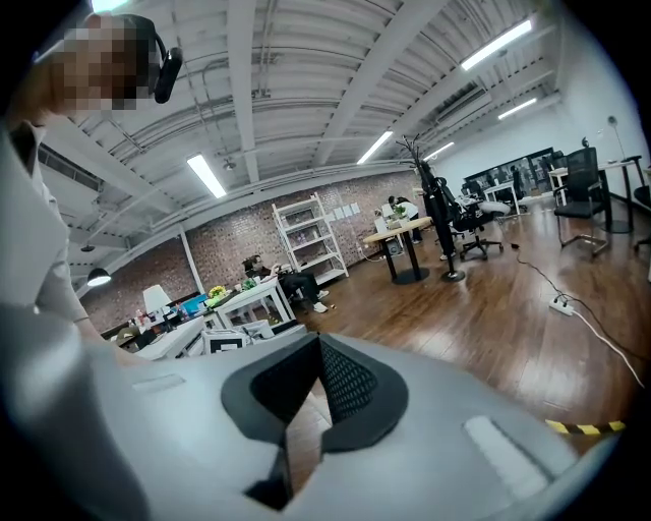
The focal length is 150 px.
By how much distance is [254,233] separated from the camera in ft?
11.140

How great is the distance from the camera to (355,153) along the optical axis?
3822 millimetres

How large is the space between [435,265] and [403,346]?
163.3 centimetres

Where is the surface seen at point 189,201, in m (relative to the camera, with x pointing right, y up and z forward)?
(-3.109, 1.285, 2.847)

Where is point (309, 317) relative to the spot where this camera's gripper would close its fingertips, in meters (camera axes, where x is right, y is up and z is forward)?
(-0.164, -0.835, 2.009)

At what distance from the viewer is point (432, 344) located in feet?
2.862

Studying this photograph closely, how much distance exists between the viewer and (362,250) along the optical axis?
4218 mm

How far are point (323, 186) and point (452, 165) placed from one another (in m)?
4.176

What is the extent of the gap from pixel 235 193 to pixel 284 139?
149.6cm

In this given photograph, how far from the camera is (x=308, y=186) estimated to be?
3.761 metres

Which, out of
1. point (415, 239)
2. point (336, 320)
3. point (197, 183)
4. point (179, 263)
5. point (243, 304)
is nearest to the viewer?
point (243, 304)

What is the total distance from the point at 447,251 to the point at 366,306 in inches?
46.14

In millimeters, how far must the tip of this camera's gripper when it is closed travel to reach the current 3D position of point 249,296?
1346

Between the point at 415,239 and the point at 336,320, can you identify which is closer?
the point at 336,320

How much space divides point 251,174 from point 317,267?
2.525 meters

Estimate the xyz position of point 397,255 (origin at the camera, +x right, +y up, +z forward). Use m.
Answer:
(1.811, 0.012, 3.455)

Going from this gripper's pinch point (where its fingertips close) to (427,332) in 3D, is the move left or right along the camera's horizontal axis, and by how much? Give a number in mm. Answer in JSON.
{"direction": "right", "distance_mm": 847}

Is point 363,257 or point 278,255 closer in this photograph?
point 278,255

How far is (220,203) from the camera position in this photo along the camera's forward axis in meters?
3.024

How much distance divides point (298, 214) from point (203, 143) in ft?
8.003

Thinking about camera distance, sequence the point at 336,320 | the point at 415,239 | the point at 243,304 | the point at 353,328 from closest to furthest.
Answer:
1. the point at 243,304
2. the point at 353,328
3. the point at 336,320
4. the point at 415,239

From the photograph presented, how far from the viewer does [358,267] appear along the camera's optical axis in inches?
151.11

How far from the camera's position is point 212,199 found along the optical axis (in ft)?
8.619

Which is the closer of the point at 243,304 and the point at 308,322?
the point at 243,304

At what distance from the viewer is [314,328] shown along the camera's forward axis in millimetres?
1786

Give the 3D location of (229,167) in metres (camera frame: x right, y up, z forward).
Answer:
(-1.326, 1.283, 1.833)

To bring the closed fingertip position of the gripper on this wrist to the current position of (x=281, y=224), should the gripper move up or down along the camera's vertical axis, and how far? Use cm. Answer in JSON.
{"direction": "up", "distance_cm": 67.9}
